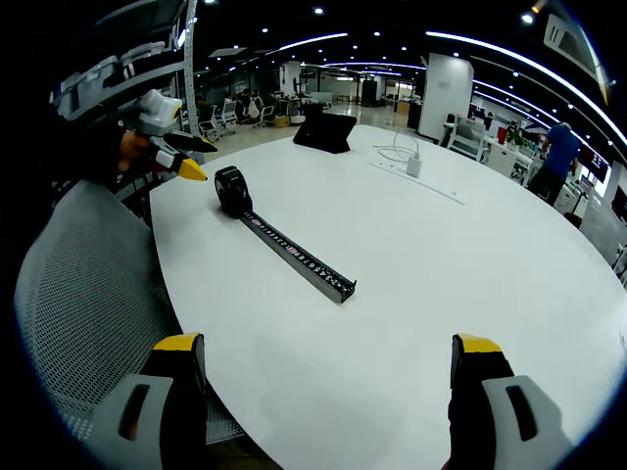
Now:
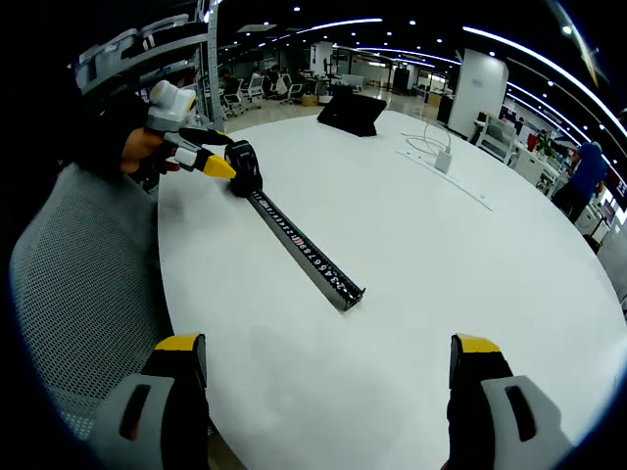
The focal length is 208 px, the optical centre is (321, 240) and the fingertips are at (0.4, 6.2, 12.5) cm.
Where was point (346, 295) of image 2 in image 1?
[340, 289]
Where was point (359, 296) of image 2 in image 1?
[351, 288]
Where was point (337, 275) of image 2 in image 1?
[330, 274]
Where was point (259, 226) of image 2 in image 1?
[254, 242]
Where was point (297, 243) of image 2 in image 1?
[291, 252]
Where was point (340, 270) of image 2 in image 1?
[332, 269]
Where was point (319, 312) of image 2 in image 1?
[319, 307]
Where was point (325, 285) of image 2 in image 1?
[321, 283]
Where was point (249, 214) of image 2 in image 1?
[243, 232]
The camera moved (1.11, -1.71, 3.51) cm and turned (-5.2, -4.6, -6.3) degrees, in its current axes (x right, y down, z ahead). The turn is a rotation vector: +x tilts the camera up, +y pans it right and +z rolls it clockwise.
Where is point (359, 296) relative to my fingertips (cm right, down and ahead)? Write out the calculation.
Match in image 1: (351, 288)
Lens distortion: small
Corrected for the turn = (351, 288) rotated by (5.2, 4.6, 6.3) degrees = (363, 273)
Disparity in y = 273 - 296 = -23 px
Pixels from centre = 273 - 240 = 33 px
Depth = (focal length · move down - pixels from centre · move ahead) / disparity = (208 · (-1.71) - 33 · 3.51) / (-23) = (-355.68 - 115.83) / (-23) = -471.51 / (-23) = 20.5 cm
Right of the camera ≈ 3.8 cm
Down from the camera ≈ 5.7 cm
From the fingertips = (right, down, depth) - fingertips = (3.8, 5.7, 20.5) - (0.4, 6.2, 12.5) = (3.4, -0.5, 8.0) cm
Is that point where the fingertips would close? no
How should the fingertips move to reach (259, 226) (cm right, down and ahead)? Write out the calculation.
Match in image 1: (254, 242)
Lens distortion: small
Corrected for the turn = (254, 242) rotated by (5.2, 4.6, 6.3) degrees = (273, 217)
Disparity in x = 273 - 259 = 14 px
Pixels from centre = 273 - 321 = -48 px
Depth = (focal length · move right - pixels from centre · move ahead) / disparity = (208 · 1.11 - (-48) · 3.51) / 14 = (230.88 - (-168.48)) / 14 = 399.36 / 14 = 28.5 cm
Right of the camera ≈ -8.9 cm
Down from the camera ≈ -2.0 cm
From the fingertips = (right, down, depth) - fingertips = (-8.9, -2.0, 28.5) - (0.4, 6.2, 12.5) = (-9.3, -8.2, 16.0) cm
Is that point where the fingertips would close? no
